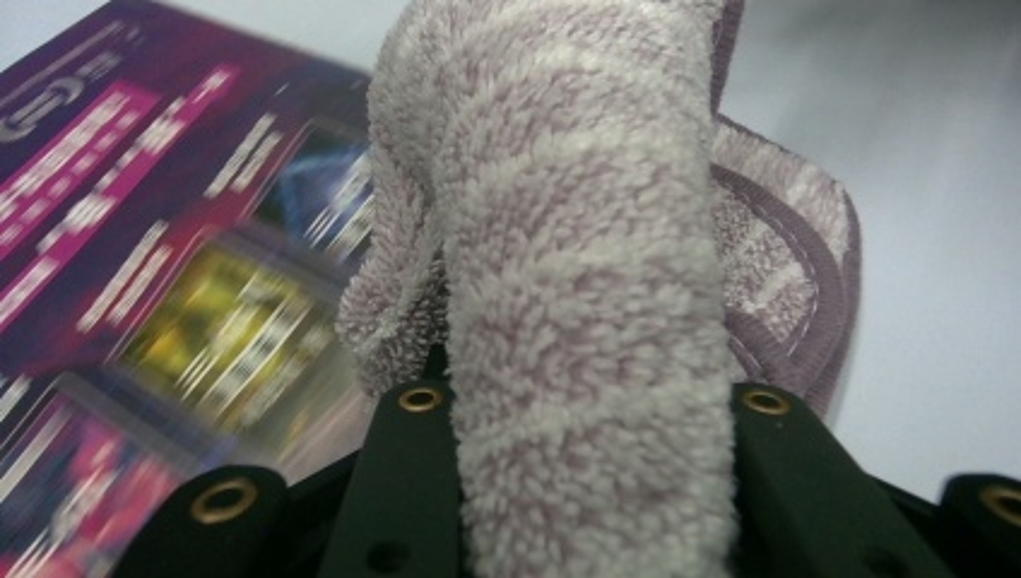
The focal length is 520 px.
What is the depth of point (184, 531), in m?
0.058
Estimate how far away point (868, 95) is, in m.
0.158
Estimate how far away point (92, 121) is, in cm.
16.9
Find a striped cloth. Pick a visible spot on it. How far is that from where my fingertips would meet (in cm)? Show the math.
Where the fingertips would meet: at (555, 324), depth ≈ 11.4 cm
Striped cloth: at (579, 299), depth ≈ 5.9 cm
Forward = object depth − fingertip depth = 5.9 − 11.4 = -5.5 cm
Right of the fingertips ≈ -0.2 cm
Down from the fingertips ≈ -0.6 cm
Total distance = √(forward² + right² + down²) = √((-5.5)² + (-0.2)² + (-0.6)²) = 5.5 cm
